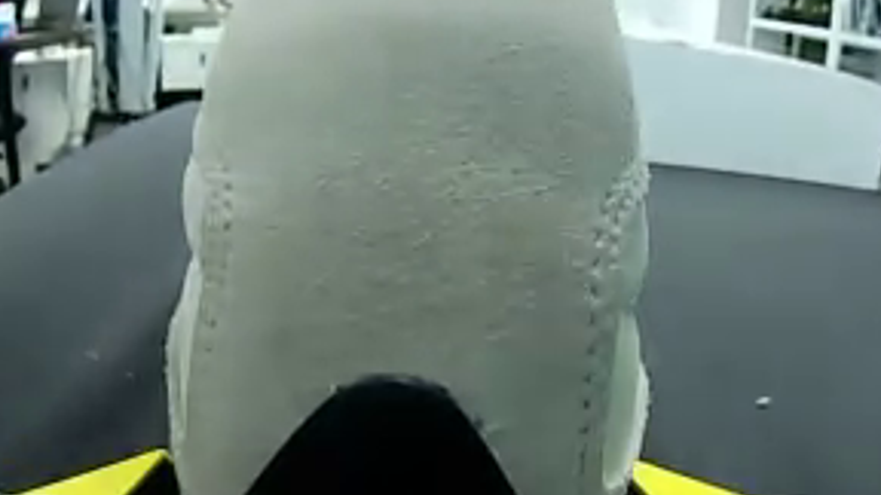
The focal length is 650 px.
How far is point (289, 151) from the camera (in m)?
0.077
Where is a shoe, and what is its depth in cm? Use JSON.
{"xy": [408, 194], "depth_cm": 7.5}
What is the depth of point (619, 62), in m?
0.079
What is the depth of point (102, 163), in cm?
40.2
